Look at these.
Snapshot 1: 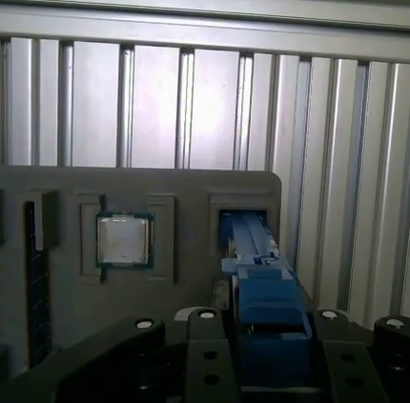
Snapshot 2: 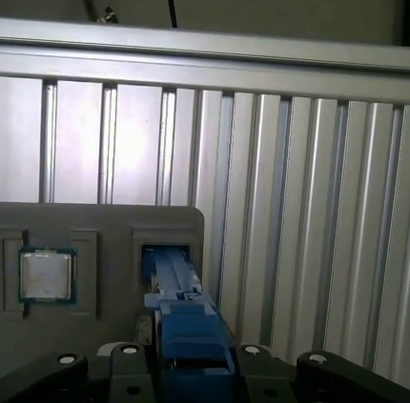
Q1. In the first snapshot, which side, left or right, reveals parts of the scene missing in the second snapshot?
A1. Left.

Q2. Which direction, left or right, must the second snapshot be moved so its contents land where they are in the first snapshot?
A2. Right.

